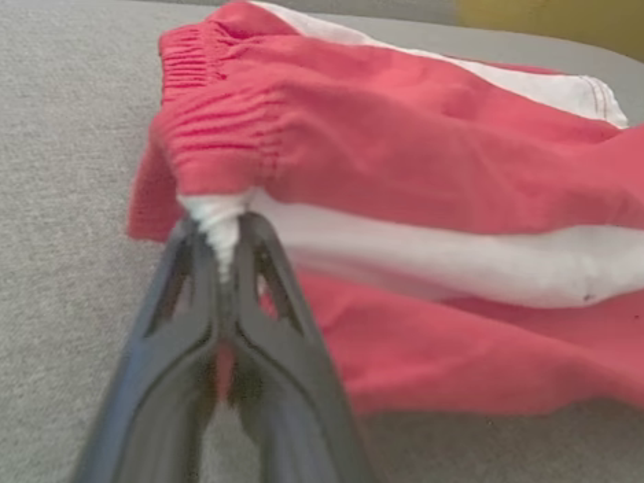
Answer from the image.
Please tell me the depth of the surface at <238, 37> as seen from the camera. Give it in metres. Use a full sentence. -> The camera is separated from the surface at <238, 37> by 0.220 m.
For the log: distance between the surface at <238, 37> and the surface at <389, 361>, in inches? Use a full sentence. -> The vector from the surface at <238, 37> to the surface at <389, 361> has a length of 5.1 in.
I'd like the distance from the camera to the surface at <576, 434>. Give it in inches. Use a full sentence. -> The surface at <576, 434> sits 8.3 in from the camera.
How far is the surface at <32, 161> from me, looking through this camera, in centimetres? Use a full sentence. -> The distance from the camera to the surface at <32, 161> is 19.7 cm.
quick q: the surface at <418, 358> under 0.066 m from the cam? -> No
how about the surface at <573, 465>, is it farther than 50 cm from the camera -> No
